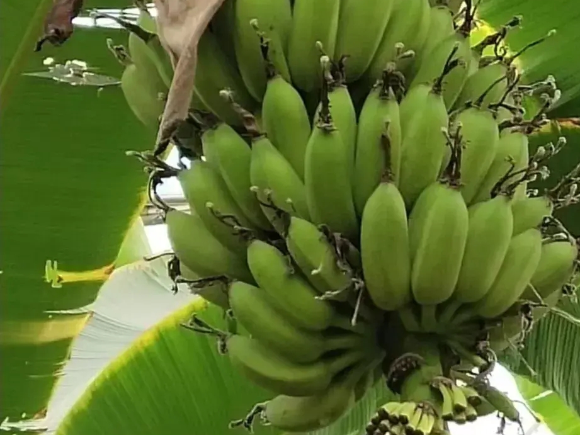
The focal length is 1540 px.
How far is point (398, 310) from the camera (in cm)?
114.1
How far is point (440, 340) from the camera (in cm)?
115.0
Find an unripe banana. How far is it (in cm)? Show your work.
Pixel: (386, 242)
Edge pixels: (385, 137), (388, 310)
Span in the image = √((388 - 385)² + (310 - 137)²) = 173 px
Real span ≈ 12.5 cm
Distance = focal length · real span / span in the image = 1540 · 12.5 / 173 = 111.3 cm
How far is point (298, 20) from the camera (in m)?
1.197
